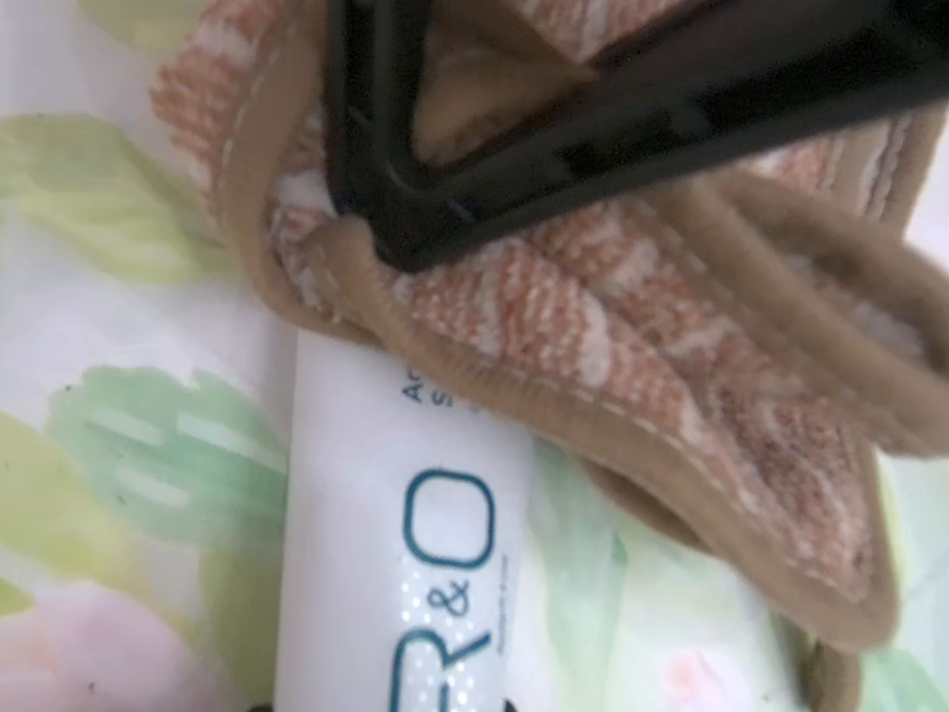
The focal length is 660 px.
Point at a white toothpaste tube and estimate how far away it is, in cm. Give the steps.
Location: (407, 481)
Edge pixels: (278, 656), (504, 673)
Span in the image = √((504 - 278)² + (673 - 656)²) = 227 px
Actual span ≈ 3.0 cm
Depth = focal length · actual span / span in the image = 660 · 3.0 / 227 = 8.7 cm
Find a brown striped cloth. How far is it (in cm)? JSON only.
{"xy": [716, 329], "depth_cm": 7.8}
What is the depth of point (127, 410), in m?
0.10
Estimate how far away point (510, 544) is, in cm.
9.2
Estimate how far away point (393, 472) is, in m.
0.09
